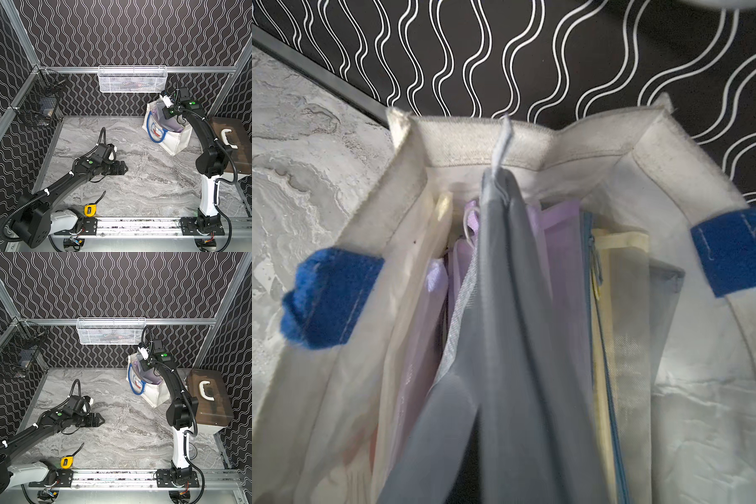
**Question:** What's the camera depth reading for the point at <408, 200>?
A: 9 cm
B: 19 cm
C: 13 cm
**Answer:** C: 13 cm

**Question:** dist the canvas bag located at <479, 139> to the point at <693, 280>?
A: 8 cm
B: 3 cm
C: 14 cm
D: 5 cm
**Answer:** C: 14 cm

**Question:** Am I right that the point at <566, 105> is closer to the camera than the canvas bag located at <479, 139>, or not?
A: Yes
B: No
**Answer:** B: No

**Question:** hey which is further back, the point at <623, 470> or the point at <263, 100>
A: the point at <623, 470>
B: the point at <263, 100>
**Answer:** B: the point at <263, 100>

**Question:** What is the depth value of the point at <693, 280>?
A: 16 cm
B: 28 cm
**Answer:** A: 16 cm

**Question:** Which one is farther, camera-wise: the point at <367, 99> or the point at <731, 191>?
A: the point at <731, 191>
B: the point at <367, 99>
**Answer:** B: the point at <367, 99>

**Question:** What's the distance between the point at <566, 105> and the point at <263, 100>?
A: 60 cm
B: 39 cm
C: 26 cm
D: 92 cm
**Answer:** B: 39 cm

